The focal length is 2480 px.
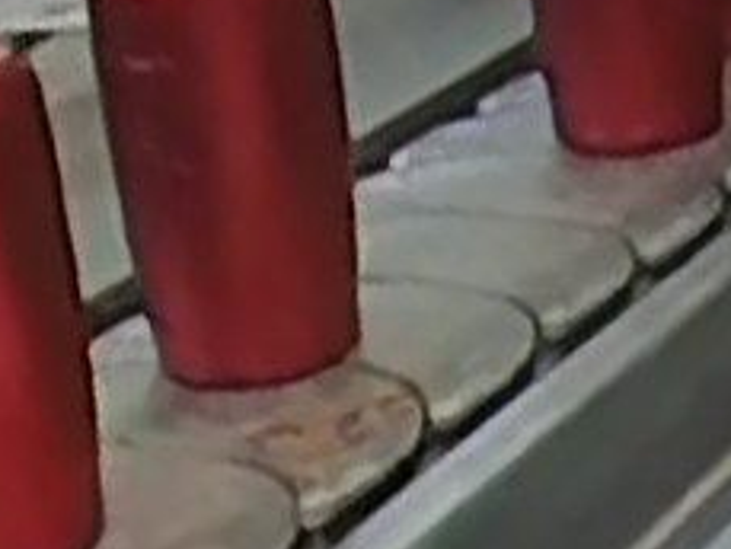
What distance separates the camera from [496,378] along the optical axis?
2.925 ft

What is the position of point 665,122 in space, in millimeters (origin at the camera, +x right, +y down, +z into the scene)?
(136, -69, 1129)

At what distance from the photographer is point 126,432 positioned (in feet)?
2.896

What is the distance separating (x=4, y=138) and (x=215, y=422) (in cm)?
19.1

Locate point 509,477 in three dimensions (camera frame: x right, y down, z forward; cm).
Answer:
(4.8, 6.7, 82.1)

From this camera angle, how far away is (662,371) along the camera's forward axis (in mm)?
854

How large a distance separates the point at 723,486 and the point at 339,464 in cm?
13.3

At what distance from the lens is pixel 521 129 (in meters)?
1.162

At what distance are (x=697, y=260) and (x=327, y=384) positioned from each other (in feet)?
0.554

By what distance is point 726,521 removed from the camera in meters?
0.824

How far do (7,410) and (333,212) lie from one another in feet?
0.592

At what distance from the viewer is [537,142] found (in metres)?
1.155

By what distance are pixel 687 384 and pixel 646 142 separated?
0.876 feet

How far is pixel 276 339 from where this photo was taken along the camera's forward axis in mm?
928

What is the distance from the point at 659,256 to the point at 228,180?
192mm

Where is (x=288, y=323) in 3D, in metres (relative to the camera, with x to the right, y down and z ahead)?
(-0.028, 0.018, 0.924)

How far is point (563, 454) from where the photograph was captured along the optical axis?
82.1 cm

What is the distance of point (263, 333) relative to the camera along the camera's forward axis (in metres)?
0.928
